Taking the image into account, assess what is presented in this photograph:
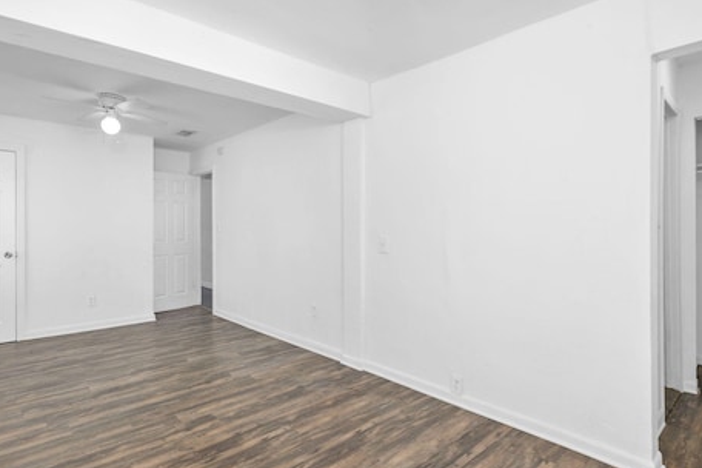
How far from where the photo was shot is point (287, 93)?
9.71 ft

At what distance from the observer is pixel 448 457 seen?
2349 mm

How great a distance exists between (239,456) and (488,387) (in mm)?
1658

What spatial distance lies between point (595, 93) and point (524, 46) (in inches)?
21.6

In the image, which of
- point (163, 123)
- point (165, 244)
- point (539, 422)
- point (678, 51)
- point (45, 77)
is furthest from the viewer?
point (165, 244)

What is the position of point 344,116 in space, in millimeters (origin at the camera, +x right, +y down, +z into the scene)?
(-66, -1034, 3586)

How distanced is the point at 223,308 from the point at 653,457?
15.8ft

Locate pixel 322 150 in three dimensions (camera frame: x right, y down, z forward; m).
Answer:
(-0.29, -0.84, 4.10)

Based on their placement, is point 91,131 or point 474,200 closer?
point 474,200

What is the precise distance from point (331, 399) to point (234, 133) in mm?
3571

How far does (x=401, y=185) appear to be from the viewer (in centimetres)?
335

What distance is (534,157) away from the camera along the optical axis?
259cm

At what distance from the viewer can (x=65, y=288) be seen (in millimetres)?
4860

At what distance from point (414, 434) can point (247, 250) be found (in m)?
3.29

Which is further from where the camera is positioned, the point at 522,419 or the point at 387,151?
the point at 387,151

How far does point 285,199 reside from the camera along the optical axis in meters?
4.57

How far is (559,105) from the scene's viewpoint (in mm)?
2481

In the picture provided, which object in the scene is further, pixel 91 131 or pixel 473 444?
pixel 91 131

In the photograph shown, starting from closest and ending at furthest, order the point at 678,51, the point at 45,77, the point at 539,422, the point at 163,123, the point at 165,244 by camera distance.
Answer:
the point at 678,51, the point at 539,422, the point at 45,77, the point at 163,123, the point at 165,244

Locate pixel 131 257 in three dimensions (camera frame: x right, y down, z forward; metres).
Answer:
(-2.90, 0.31, 5.34)

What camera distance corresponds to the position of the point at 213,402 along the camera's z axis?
3.00 metres

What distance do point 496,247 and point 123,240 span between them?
4.66m

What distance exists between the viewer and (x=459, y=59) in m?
2.94
